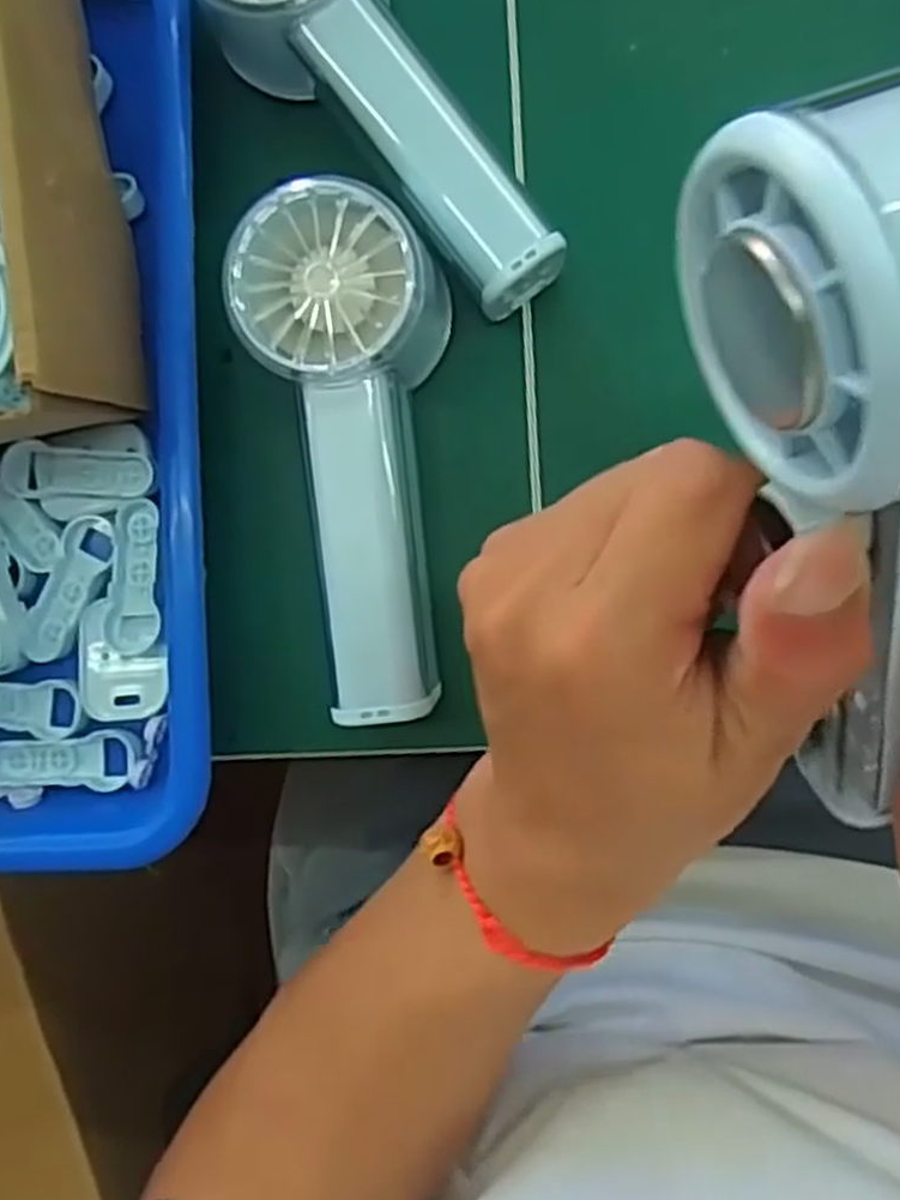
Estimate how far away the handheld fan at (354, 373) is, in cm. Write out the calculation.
Endpoints: (290, 181), (427, 717)
Physical size ≈ 16.1 cm
Apparent size = √((427 - 290)² + (717 - 181)²) = 553 px
Focal length ≈ 950 px
Depth = focal length × physical size / apparent size = 950 × 16.1 / 553 = 27.7 cm
